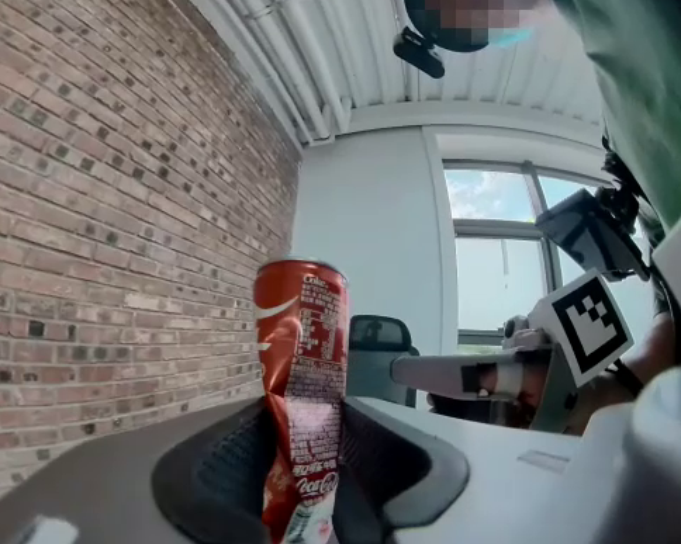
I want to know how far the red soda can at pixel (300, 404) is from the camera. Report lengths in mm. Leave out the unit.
75

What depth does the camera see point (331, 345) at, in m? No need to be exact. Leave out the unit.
0.09

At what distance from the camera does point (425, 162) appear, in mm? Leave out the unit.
1499

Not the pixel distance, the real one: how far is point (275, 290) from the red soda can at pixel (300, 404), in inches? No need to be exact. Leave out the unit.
2

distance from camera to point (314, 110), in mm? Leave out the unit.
1276

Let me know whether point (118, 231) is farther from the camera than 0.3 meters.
Yes.

